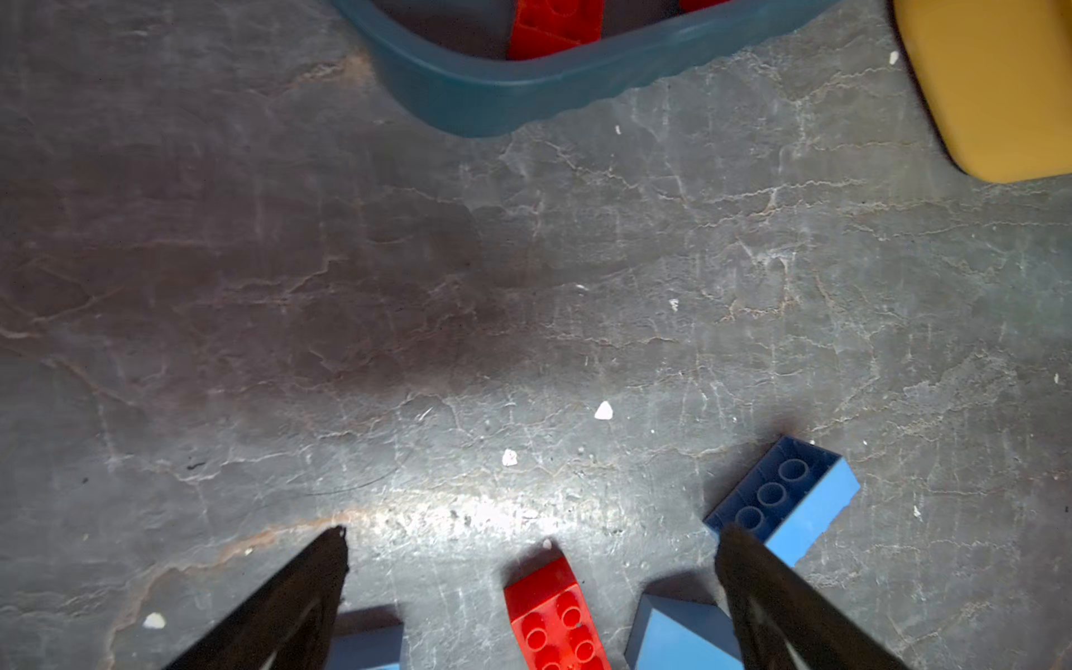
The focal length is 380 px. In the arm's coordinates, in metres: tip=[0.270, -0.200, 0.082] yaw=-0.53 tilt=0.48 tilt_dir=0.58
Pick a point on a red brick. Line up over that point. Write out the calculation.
Red brick: at (550, 621)
Spot straight below the gripper: (489, 448)
Gap right in the picture ≈ 0.024 m
Gap up in the picture ≈ -0.066 m
Picture right, in the arm's axes = (cos(yaw), sin(yaw)) = (cos(-0.53), sin(-0.53)) = (0.863, -0.506)
Picture up, in the arm's axes = (-sin(yaw), cos(yaw)) = (0.506, 0.863)
Move = gap right * picture right + gap up * picture up = 0.024 * (0.863, -0.506) + (-0.066) * (0.506, 0.863) = (-0.013, -0.069) m
Target = tip + move = (0.270, -0.200) + (-0.013, -0.069) = (0.257, -0.269) m
Distance to move = sqrt((-0.013)^2 + (-0.069)^2) = 0.070 m
Already lined up (within 0.02 m)? 0.070 >= 0.02, so no
